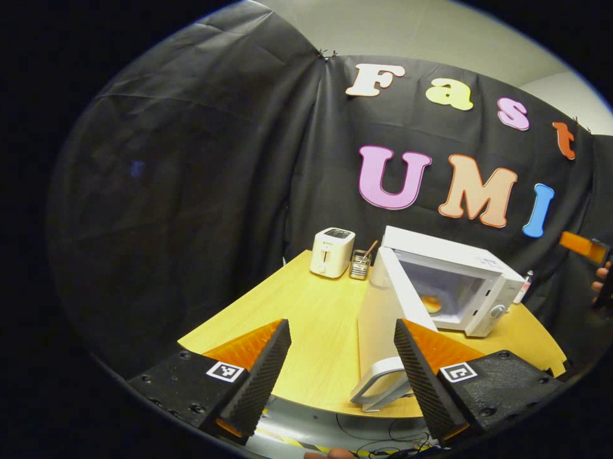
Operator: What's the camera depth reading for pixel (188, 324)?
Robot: 59.2 centimetres
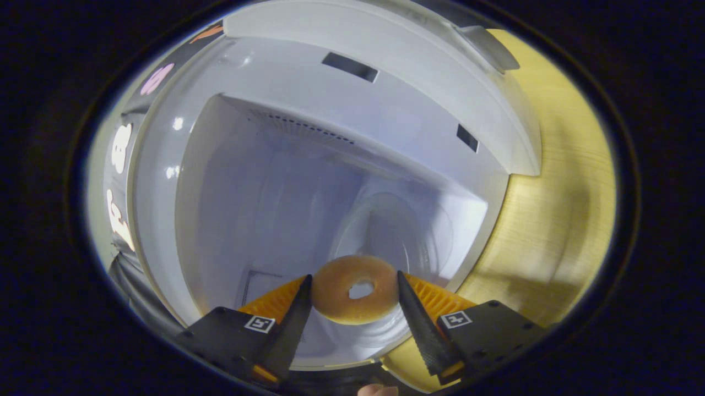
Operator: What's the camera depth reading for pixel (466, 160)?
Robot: 9.0 centimetres
